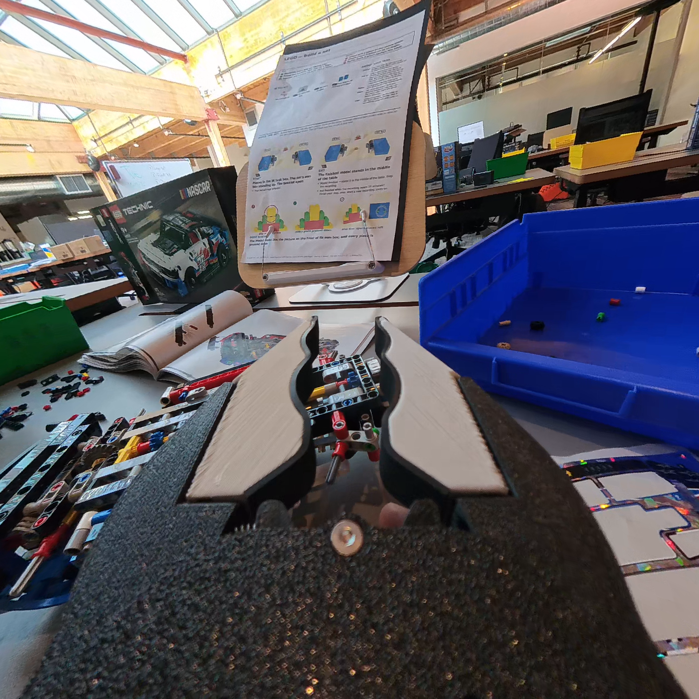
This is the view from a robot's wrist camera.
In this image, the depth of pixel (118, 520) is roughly 5.8 cm.
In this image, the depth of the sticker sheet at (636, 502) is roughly 15.9 cm.
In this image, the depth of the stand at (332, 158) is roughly 47.8 cm.
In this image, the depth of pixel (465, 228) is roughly 192.1 cm.
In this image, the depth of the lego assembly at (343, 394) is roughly 18.6 cm.
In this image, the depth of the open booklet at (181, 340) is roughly 42.6 cm.
